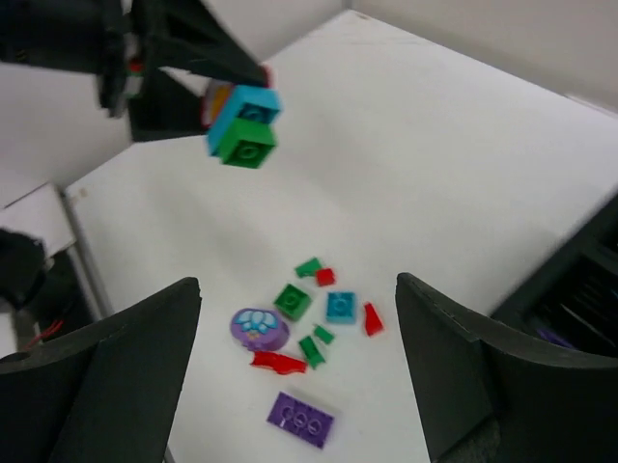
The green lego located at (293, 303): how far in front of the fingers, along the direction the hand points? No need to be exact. 145 mm
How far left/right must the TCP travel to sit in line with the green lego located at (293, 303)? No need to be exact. 15 mm to the left
